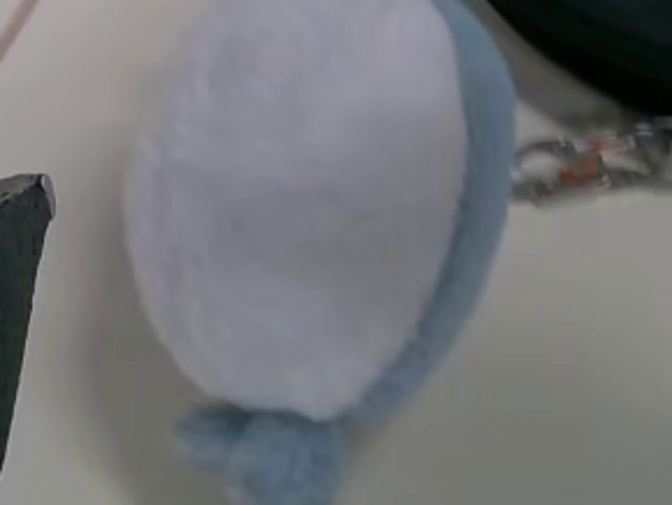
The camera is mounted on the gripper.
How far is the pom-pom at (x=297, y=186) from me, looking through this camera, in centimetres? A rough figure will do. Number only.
14
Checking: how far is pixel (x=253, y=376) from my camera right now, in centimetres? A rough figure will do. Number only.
14
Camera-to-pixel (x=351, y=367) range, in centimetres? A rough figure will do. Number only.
14
